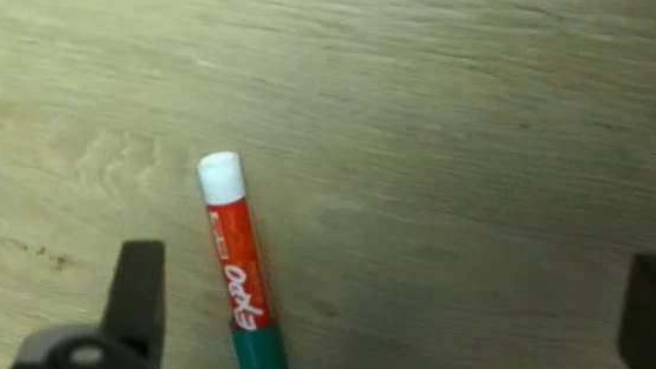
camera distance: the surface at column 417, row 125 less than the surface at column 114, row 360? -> no
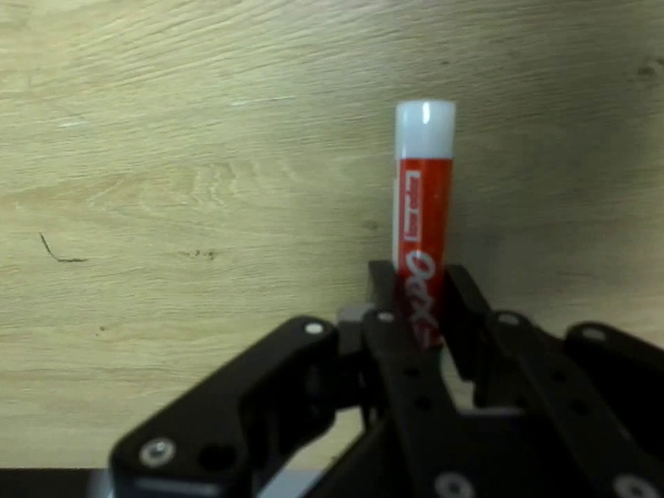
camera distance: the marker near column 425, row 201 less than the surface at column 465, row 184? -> yes
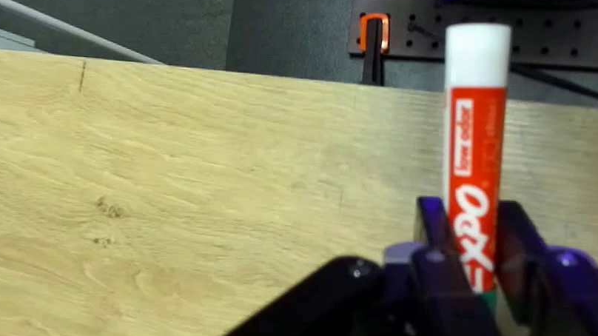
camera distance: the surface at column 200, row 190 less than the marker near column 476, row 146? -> no
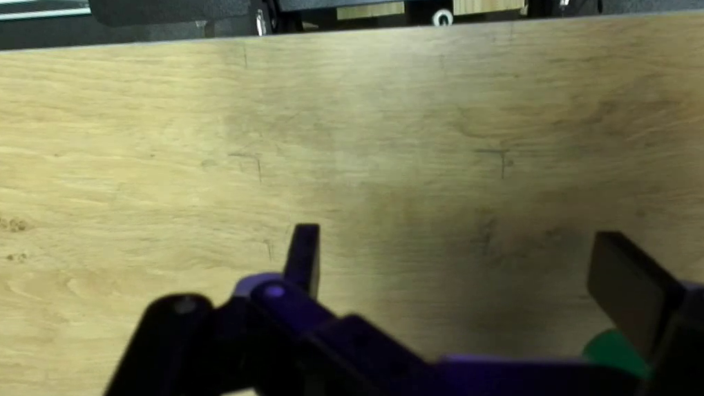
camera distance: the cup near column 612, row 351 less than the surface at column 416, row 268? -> yes
